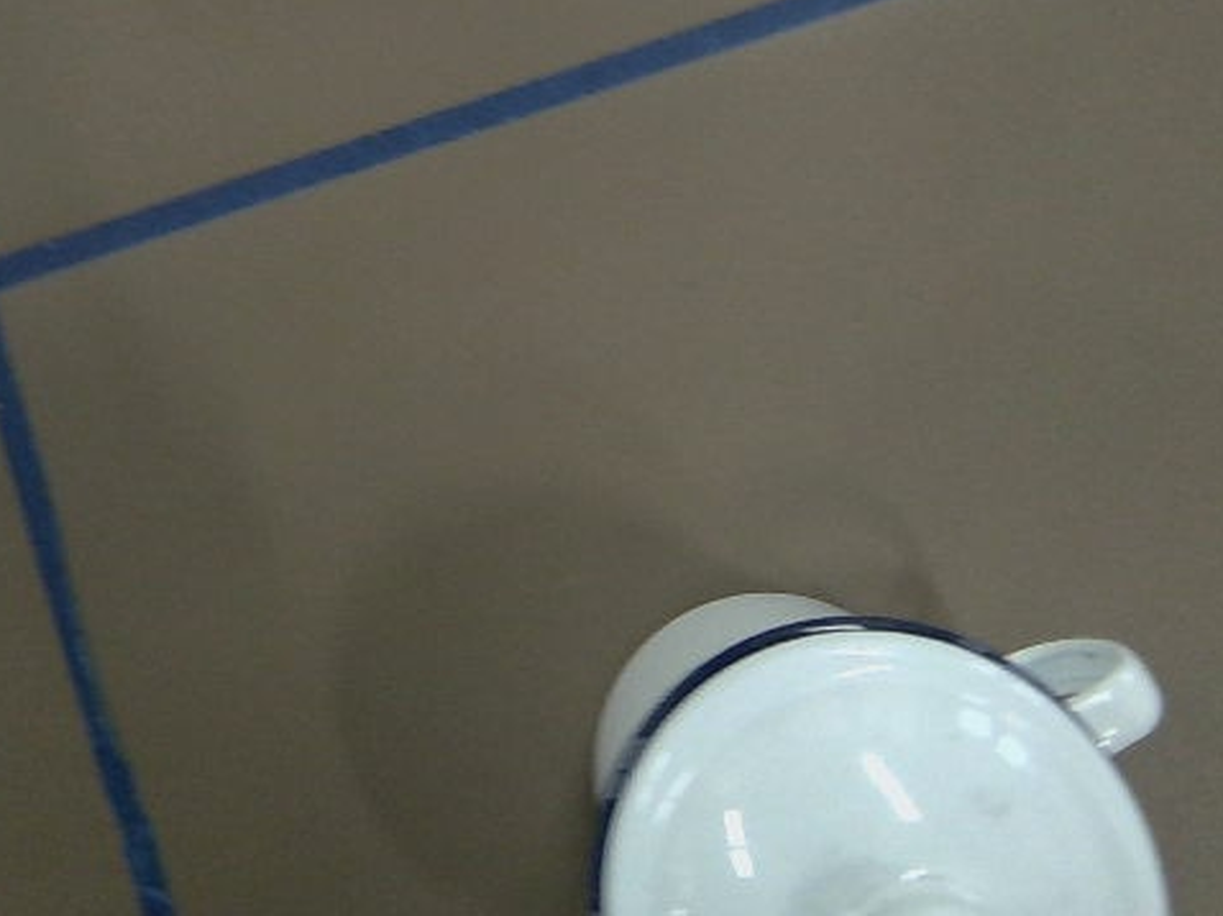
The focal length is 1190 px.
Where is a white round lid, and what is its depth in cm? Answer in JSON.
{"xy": [837, 773], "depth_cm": 24.0}
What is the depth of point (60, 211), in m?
0.354
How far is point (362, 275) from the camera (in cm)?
34.9
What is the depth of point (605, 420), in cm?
34.3
